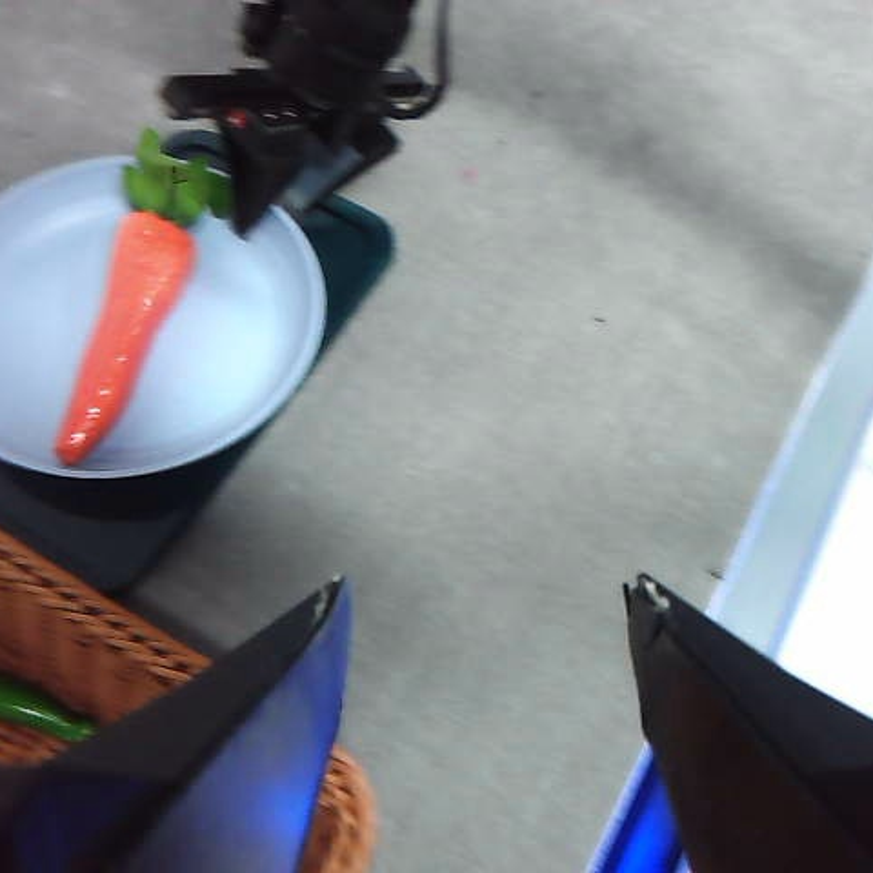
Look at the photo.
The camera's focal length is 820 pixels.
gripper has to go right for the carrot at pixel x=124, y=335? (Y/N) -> N
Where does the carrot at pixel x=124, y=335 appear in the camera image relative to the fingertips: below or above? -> above
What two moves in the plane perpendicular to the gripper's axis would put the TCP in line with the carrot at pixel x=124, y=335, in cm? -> left 19 centimeters; down 3 centimeters
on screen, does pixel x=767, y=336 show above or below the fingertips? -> above
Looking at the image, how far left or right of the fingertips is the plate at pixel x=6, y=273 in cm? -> left 27 centimeters
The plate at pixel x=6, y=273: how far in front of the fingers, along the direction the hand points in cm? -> 35 centimeters
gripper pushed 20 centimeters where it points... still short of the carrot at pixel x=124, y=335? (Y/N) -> Y
